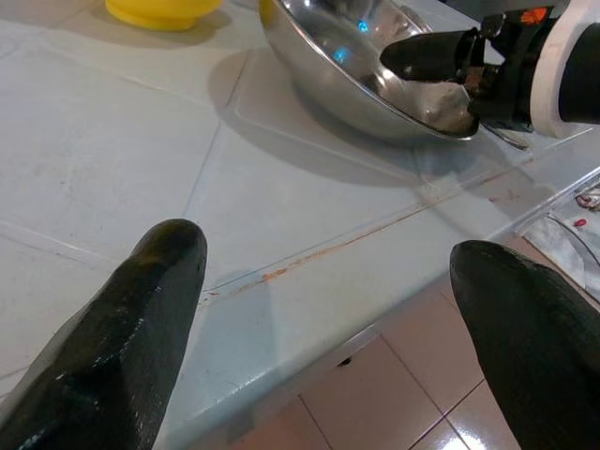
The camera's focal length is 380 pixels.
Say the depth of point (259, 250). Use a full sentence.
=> In this image, the depth of point (259, 250) is roughly 148mm.
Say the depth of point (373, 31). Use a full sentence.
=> In this image, the depth of point (373, 31) is roughly 290mm.
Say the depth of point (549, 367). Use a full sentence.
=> In this image, the depth of point (549, 367) is roughly 63mm.
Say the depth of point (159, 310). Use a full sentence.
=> In this image, the depth of point (159, 310) is roughly 69mm.
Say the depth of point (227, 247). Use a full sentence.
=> In this image, the depth of point (227, 247) is roughly 145mm.
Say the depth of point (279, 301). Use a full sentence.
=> In this image, the depth of point (279, 301) is roughly 135mm.
